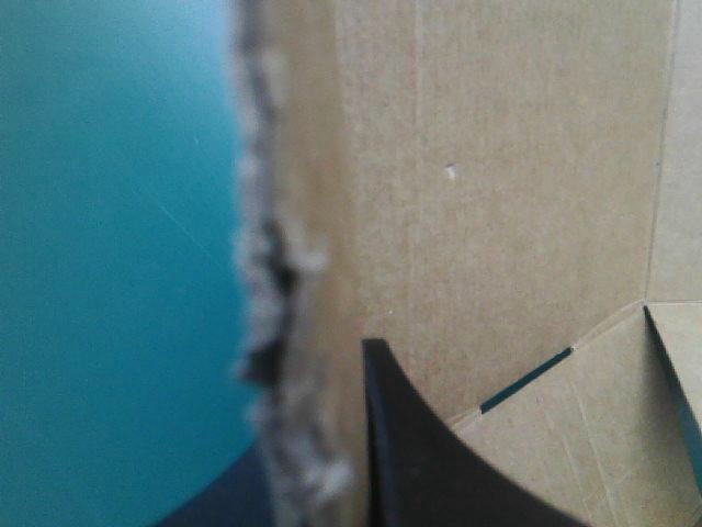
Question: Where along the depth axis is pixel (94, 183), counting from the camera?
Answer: I'd say 32 centimetres.

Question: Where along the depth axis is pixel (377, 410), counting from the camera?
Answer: I'd say 9 centimetres.

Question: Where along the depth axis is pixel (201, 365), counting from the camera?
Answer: I'd say 31 centimetres.

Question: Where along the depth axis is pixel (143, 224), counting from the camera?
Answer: I'd say 31 centimetres.

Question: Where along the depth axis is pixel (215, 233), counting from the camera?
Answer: I'd say 30 centimetres.

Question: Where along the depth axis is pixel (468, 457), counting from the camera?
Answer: I'd say 7 centimetres.

